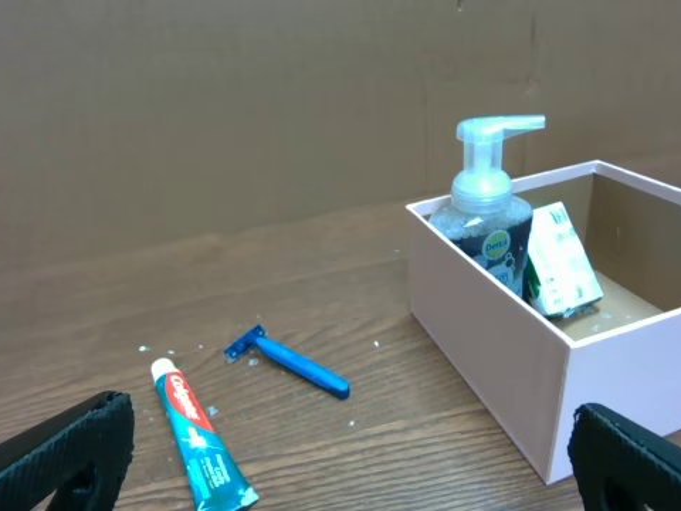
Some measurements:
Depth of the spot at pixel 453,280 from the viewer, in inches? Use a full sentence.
The camera sees the spot at pixel 453,280 at a depth of 12.1 in.
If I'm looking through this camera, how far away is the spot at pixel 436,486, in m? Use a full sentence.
Measured from the camera, the spot at pixel 436,486 is 0.262 m away.
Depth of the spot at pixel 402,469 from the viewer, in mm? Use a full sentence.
The camera is separated from the spot at pixel 402,469 by 275 mm.
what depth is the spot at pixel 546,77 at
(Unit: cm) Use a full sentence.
The distance between the lens and the spot at pixel 546,77 is 59.9 cm.
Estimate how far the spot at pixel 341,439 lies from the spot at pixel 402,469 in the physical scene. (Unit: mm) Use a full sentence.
distance from the spot at pixel 402,469 to the spot at pixel 341,439 is roughly 45 mm
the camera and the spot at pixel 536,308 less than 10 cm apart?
No.
